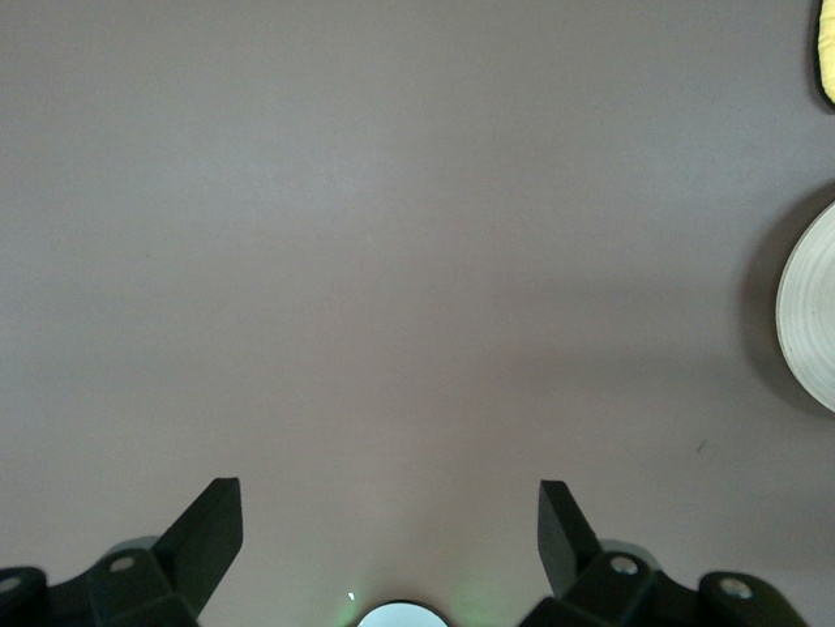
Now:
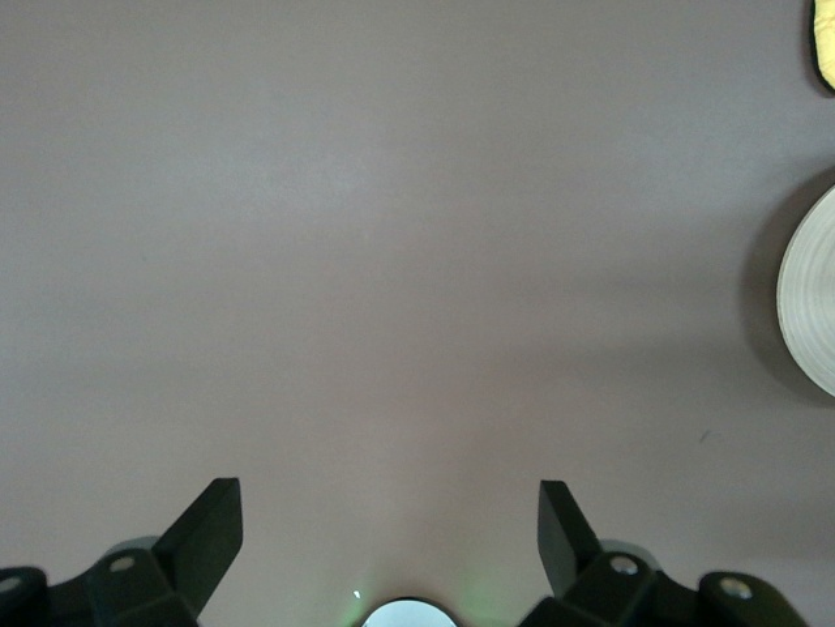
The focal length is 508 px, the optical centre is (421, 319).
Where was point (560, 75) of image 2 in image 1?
[566, 84]
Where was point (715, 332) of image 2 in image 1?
[714, 343]
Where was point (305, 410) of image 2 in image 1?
[305, 411]
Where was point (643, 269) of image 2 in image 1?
[644, 279]
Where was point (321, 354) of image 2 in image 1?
[322, 356]
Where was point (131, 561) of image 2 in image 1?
on the gripper
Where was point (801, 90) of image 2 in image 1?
[804, 106]
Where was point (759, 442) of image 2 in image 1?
[755, 453]
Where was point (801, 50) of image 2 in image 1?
[805, 66]
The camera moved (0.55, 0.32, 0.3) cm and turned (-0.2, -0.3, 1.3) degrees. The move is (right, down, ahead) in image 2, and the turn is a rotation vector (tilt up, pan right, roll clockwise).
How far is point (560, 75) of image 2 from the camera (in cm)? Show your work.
Same point in image 1: (566, 84)
Lens distortion: small
Without the rotation = (566, 84) rotated by (0.2, 0.3, -1.3) degrees = (564, 78)
Shift in x = 564 − 560 = 4 px, too small to triangulate
Depth by eye ≈ 56.9 cm
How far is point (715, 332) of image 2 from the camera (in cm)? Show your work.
Same point in image 1: (714, 343)
Lens distortion: small
Without the rotation = (714, 343) rotated by (0.2, 0.3, -1.3) degrees = (718, 335)
Shift in x = 718 − 715 = 3 px, too small to triangulate
Depth by eye ≈ 61.4 cm
